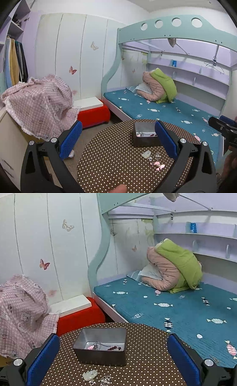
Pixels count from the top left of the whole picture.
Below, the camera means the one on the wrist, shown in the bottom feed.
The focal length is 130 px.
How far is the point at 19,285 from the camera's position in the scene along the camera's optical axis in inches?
37.53

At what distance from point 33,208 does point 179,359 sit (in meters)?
1.688

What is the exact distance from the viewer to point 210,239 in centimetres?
119.7

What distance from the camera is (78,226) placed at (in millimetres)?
1397

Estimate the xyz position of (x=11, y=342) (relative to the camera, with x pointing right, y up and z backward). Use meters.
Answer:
(-0.740, -0.353, -0.641)

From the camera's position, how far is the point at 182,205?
1375mm

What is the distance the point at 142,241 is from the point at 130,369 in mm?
1850

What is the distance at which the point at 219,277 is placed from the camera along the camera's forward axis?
125.5cm

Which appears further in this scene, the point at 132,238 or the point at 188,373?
the point at 132,238

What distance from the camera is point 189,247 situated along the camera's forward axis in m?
1.496

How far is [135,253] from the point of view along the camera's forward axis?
1881mm

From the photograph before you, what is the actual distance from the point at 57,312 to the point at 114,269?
3.047ft

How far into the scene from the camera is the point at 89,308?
1.384 meters

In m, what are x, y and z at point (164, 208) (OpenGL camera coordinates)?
(0.598, 1.041, -1.415)

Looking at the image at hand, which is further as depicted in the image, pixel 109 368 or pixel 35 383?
pixel 109 368

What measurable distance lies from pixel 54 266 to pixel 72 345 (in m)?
1.222

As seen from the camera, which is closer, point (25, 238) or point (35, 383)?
point (35, 383)
